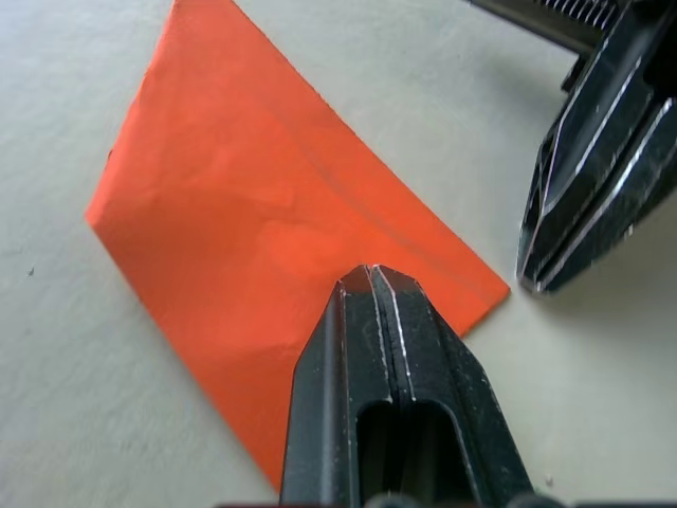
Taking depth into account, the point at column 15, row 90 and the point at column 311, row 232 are 8.4 centimeters apart.
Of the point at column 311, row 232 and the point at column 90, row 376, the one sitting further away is the point at column 311, row 232.
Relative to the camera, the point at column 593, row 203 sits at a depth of 8.8 centimeters.
